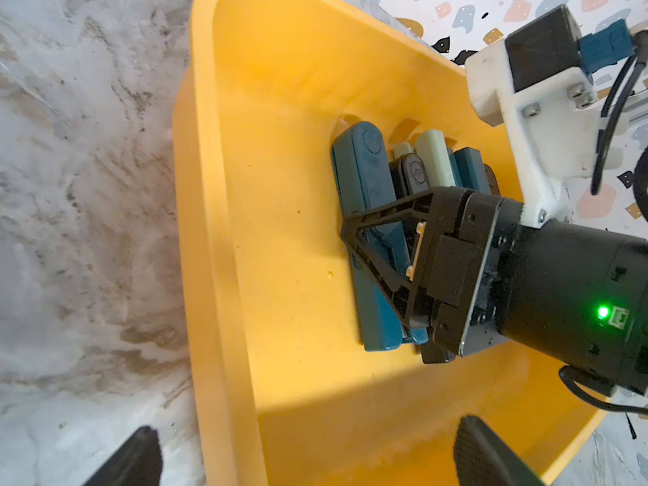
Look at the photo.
- Along the gripper's forward direction, how far do the fingertips have left to the teal pliers at (371,174) in cm? Digits only.
= 17.0
- Relative to the gripper, how far over to the left or right is the teal pliers at (371,174) in cm? Digits only. Positive means right.
= +4.6
- Which vertical adjustment, up or down in the camera picture, aims the jaws straight at the teal pliers at (371,174)?
= up
